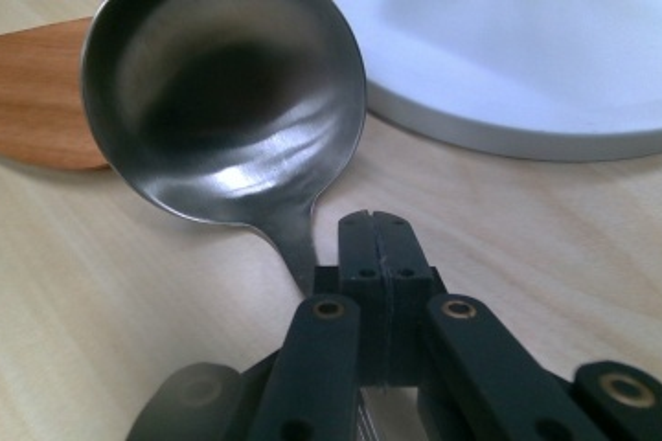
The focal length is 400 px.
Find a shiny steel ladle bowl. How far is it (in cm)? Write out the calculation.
Position in the image: (223, 79)
Edge pixels: (82, 71), (350, 157)
Span in the image = sqrt((350 - 82)^2 + (157 - 71)^2) = 281 px
Real span ≈ 6.5 cm
Depth = focal length * real span / span in the image = 400 * 6.5 / 281 = 9.3 cm
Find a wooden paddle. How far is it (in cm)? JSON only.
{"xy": [15, 114], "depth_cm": 14.1}
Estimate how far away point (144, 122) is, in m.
0.097
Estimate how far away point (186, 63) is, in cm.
9.7
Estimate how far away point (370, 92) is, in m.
0.133
